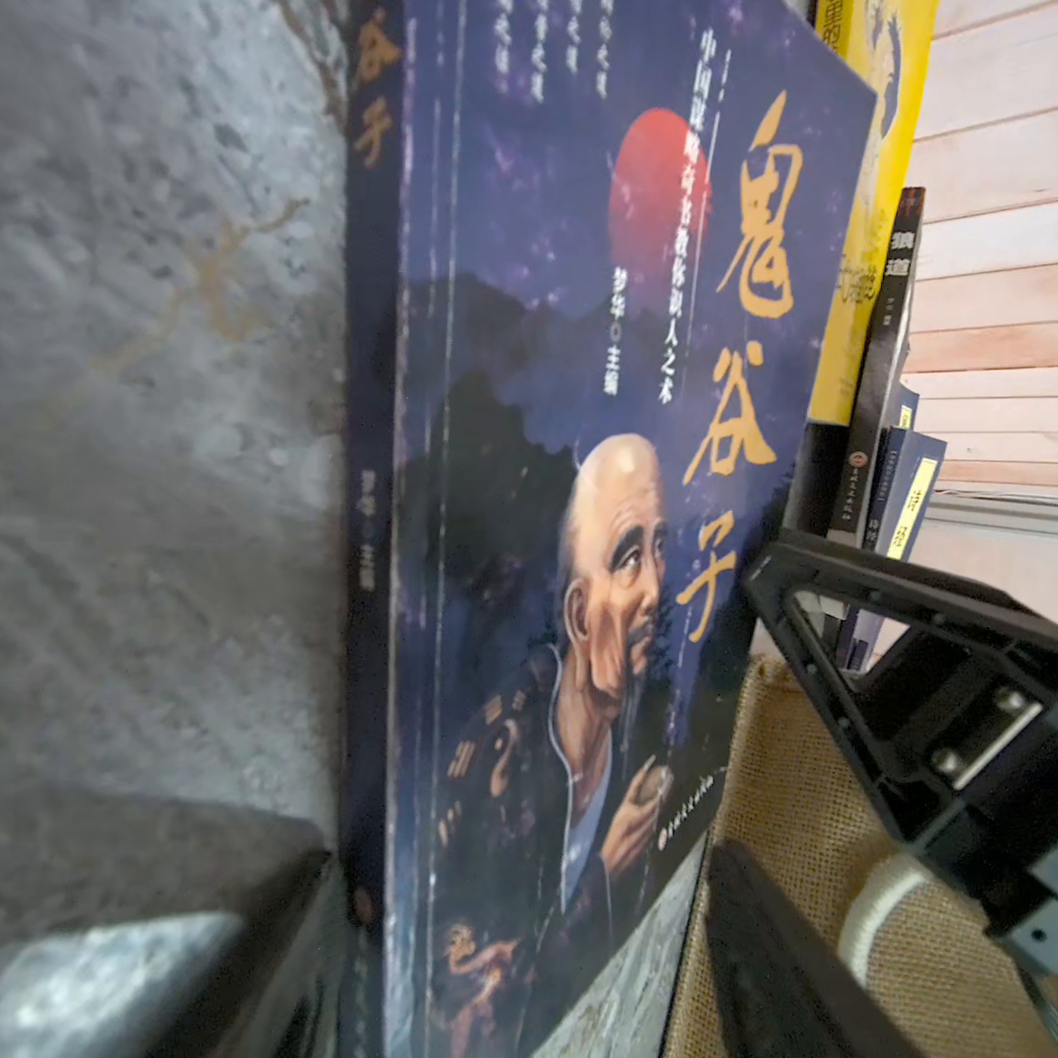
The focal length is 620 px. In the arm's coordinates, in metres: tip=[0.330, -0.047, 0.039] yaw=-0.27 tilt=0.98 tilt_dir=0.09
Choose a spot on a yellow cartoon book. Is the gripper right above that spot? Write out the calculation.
Yellow cartoon book: at (875, 5)
Going straight down, the gripper lands at: (464, 836)
Error right in the picture ≈ 0.232 m
Error up in the picture ≈ 0.211 m
Picture right, in the arm's axes = (cos(yaw), sin(yaw)) = (cos(-0.27), sin(-0.27)) = (0.964, -0.267)
Picture up, in the arm's axes = (-sin(yaw), cos(yaw)) = (0.267, 0.964)
Move = error right · picture right + error up · picture up = 0.232 · (0.964, -0.267) + 0.211 · (0.267, 0.964) = (0.280, 0.141) m
Goal = tip + move = (0.330, -0.047) + (0.280, 0.141) = (0.610, 0.094) m
Length of the move = √(0.280² + 0.141²) = 0.313 m
Lined up (within 0.02 m)? 0.313 ≥ 0.02, so no
